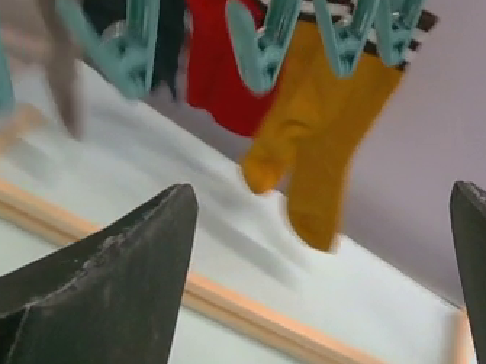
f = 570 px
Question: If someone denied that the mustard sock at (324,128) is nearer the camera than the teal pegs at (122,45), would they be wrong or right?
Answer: right

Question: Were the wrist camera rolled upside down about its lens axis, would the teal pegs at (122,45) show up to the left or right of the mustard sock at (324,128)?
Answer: right

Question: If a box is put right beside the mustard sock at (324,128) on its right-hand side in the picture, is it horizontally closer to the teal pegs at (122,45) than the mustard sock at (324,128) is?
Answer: no

